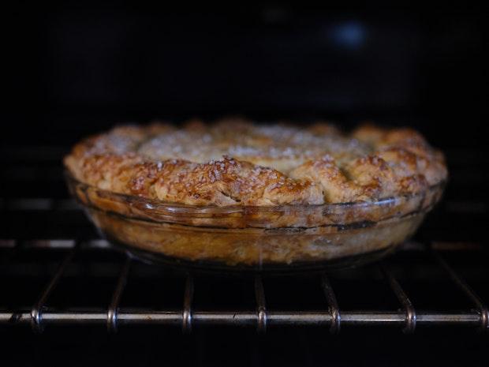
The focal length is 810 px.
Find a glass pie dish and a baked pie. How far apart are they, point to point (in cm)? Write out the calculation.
Glass pie dish: pixel (255, 229), depth ≈ 48.5 cm
Baked pie: pixel (256, 189), depth ≈ 49.1 cm
Difference across the image ≈ 2.4 cm
Depth difference = 49.1 - 48.5 = 0.6 cm
Distance = √(difference across the image² + depth difference²) = √(2.4² + 0.6²) = 2.5 cm
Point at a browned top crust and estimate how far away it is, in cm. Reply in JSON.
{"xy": [256, 163], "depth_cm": 54.7}
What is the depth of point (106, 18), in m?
0.727
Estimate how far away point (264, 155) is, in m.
0.555
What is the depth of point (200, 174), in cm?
50.0
